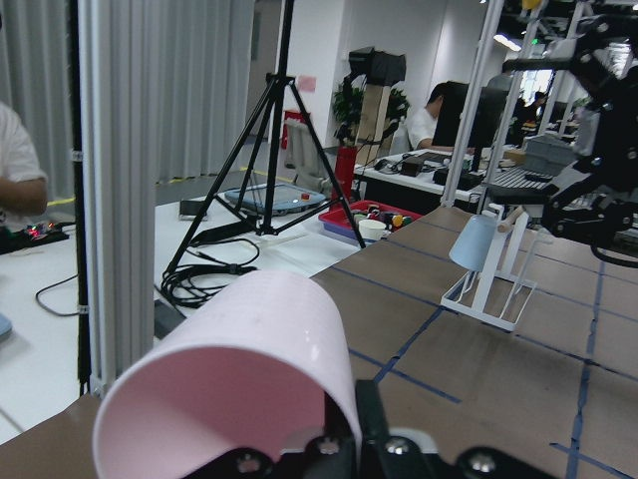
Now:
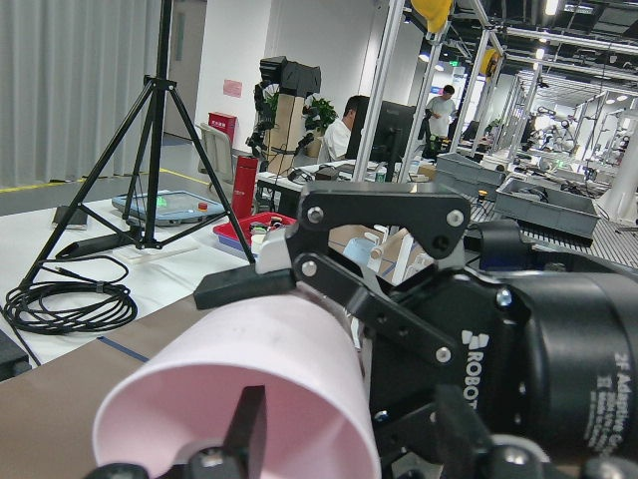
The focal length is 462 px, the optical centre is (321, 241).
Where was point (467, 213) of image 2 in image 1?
moved
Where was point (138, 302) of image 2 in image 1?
hidden
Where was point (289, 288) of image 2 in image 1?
moved
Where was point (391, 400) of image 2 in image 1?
moved
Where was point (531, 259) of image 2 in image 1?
moved
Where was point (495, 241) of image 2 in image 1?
moved
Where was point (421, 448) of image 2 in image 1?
moved
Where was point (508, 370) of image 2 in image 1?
moved
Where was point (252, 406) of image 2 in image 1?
on the gripper
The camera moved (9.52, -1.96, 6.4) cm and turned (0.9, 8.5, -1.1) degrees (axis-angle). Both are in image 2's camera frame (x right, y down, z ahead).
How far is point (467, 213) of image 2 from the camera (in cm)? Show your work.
Match in image 1: it moved, so can't triangulate
Depth ≈ 16.7 cm
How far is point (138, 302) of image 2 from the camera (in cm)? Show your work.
Match in image 1: hidden, so can't triangulate
Depth ≈ 91.4 cm
